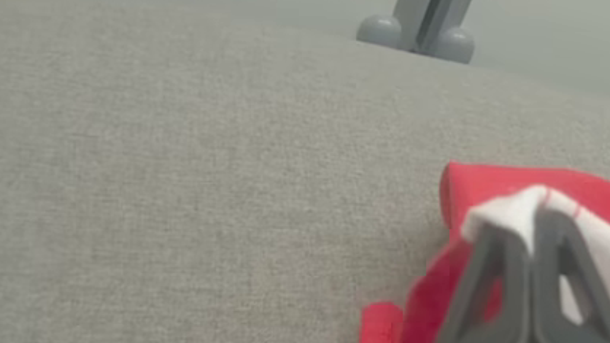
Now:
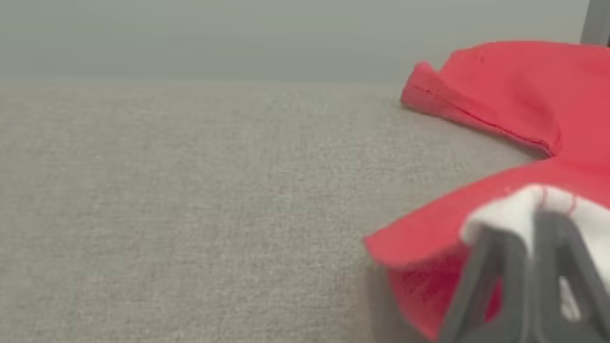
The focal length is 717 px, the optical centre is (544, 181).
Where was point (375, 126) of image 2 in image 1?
[82, 35]
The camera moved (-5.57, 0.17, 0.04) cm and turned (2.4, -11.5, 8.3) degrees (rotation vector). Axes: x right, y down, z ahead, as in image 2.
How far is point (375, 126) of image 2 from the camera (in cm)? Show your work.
Same point in image 1: (82, 35)
Lens distortion: too large to triangulate
Depth by eye: about 31.1 cm
